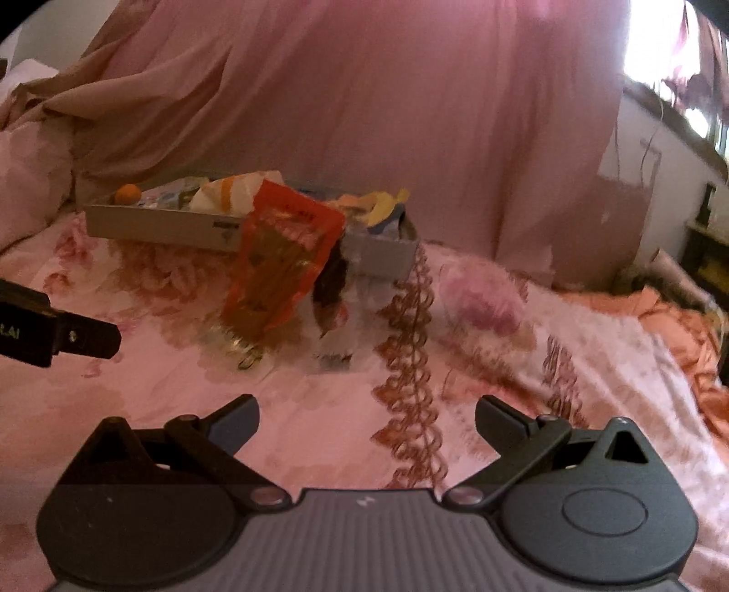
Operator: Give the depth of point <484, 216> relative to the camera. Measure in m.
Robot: 0.618 m.
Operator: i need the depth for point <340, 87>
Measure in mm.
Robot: 479 mm.
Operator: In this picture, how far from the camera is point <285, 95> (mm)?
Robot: 495 mm.
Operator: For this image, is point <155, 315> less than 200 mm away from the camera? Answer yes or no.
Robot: No.
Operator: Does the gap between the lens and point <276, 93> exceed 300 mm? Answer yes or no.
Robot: Yes.
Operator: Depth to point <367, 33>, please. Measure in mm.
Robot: 431 mm.
